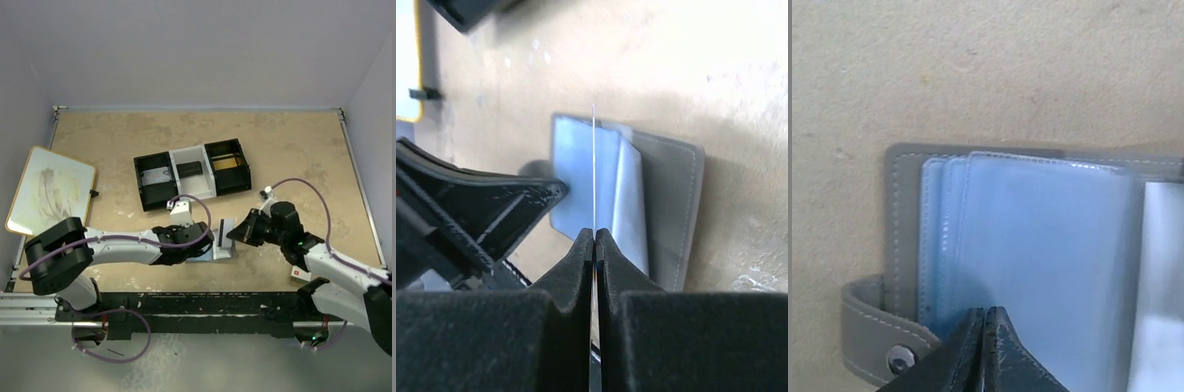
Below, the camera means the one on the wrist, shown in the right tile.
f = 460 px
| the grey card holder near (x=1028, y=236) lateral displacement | right by 1.4 cm |
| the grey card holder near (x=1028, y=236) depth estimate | 15.0 cm |
